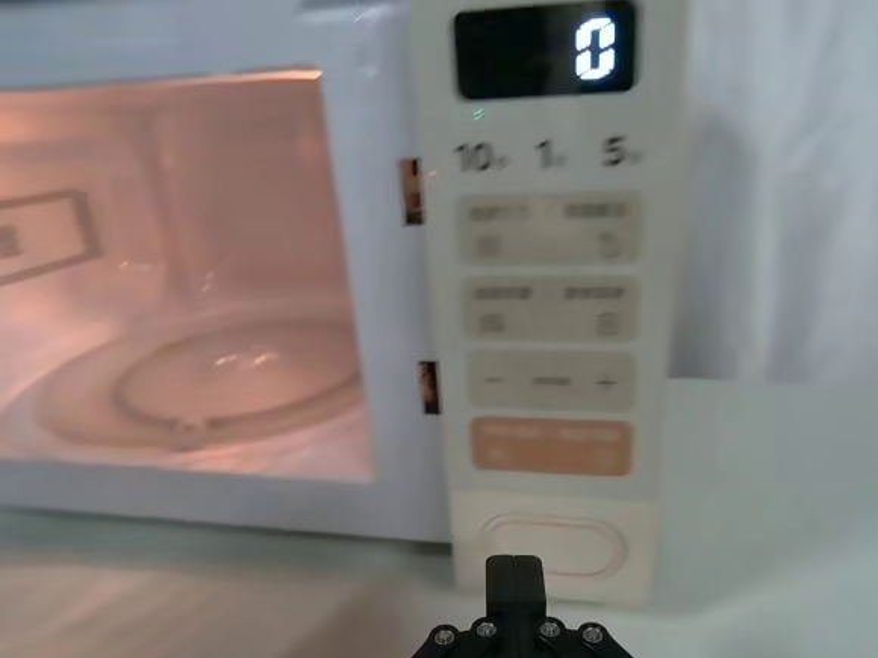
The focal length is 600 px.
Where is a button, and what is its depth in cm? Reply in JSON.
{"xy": [553, 546], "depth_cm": 23.7}
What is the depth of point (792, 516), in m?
0.312
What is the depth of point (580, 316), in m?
0.198
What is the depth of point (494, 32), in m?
0.169
